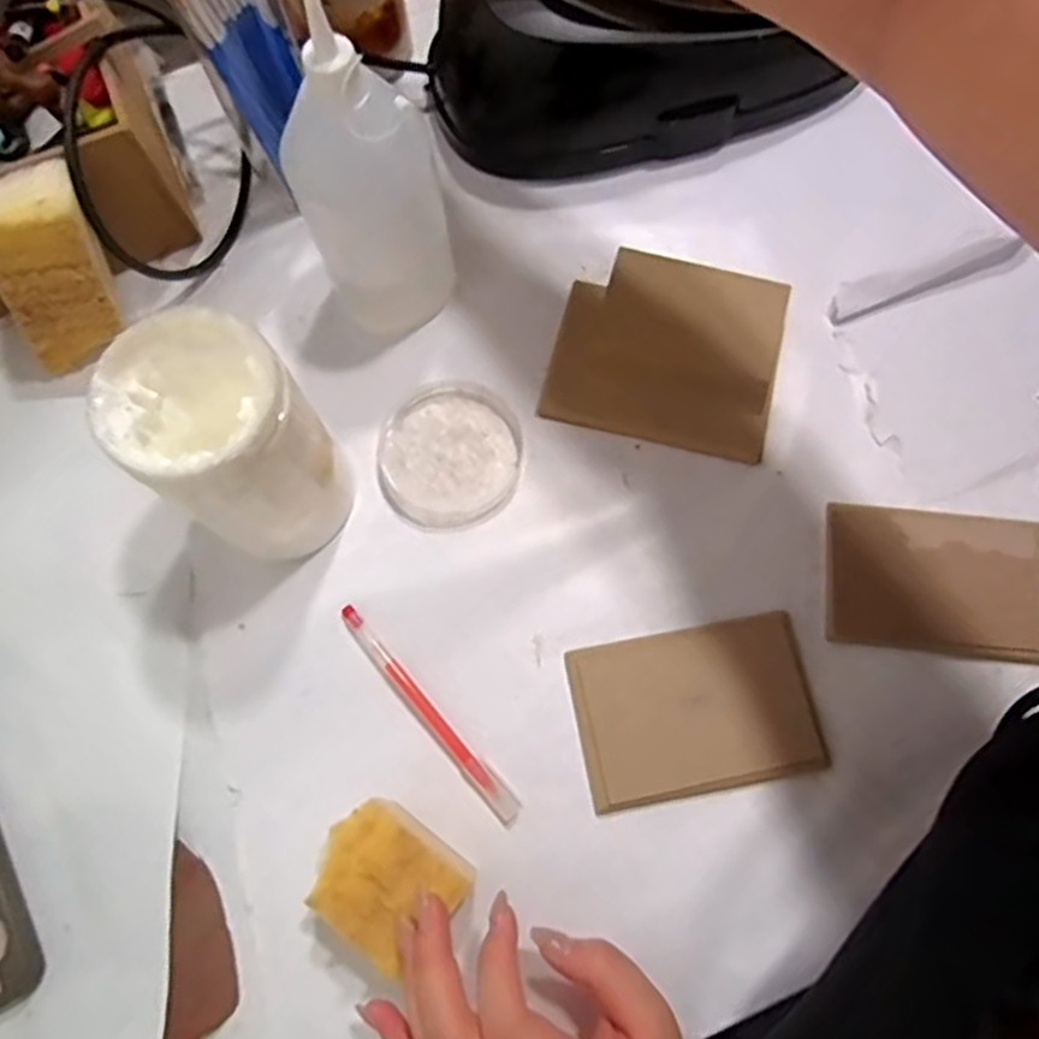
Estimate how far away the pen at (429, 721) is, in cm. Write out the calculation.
Edge pixels: (343, 610), (515, 817)
Real span across the view ≈ 14.6 cm
Span in pixels = √((515 − 343)² + (817 − 610)²) = 269 px
Focal length ≈ 770 px
Distance from the camera = focal length × real span / span in pixels = 770 × 14.6 / 269 = 41.8 cm
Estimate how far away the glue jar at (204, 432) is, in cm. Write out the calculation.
Edge pixels: (106, 347), (349, 516)
Real span across the view ≈ 15.1 cm
Span in pixels = √((349 − 106)² + (516 − 347)²) = 296 px
Distance from the camera = focal length × real span / span in pixels = 770 × 15.1 / 296 = 39.3 cm
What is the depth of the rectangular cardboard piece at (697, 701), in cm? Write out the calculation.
Edge pixels: (578, 735), (808, 687)
Real span across the view ≈ 12.7 cm
Span in pixels = √((808 − 578)² + (735 − 687)²) = 235 px
Distance from the camera = focal length × real span / span in pixels = 770 × 12.7 / 235 = 41.6 cm
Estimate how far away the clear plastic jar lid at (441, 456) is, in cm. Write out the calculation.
Edge pixels: (450, 382), (450, 529)
Real span across the view ≈ 8.9 cm
Span in pixels = 529 − 382 = 147 px
Distance from the camera = focal length × real span / span in pixels = 770 × 8.9 / 147 = 46.6 cm
